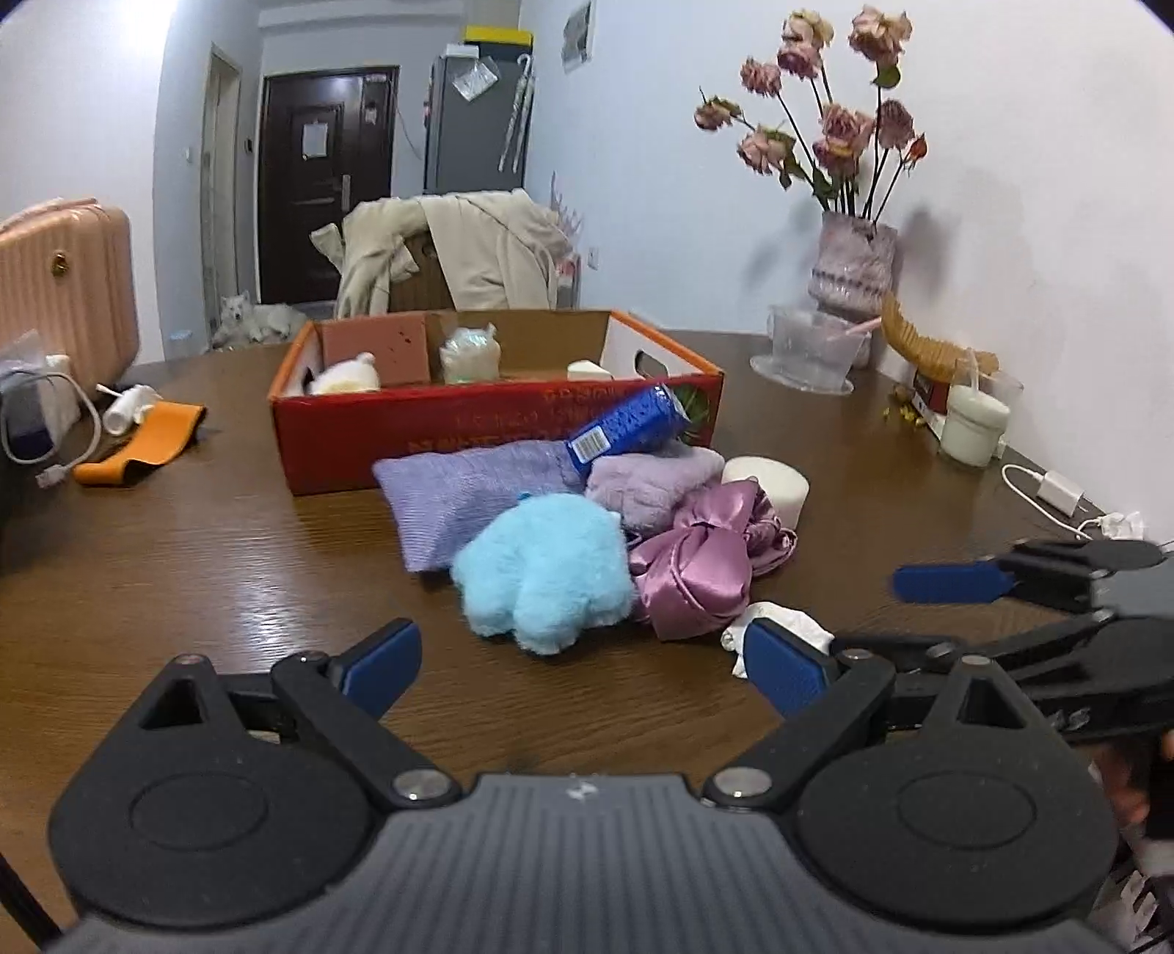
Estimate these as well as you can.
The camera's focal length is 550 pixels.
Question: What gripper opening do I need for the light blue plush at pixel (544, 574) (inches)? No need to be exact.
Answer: 3in

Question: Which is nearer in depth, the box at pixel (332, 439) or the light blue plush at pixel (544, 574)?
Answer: the light blue plush

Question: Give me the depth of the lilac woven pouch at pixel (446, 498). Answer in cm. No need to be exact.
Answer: 29cm

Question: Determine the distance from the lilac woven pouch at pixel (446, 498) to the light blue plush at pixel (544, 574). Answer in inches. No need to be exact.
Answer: 3in

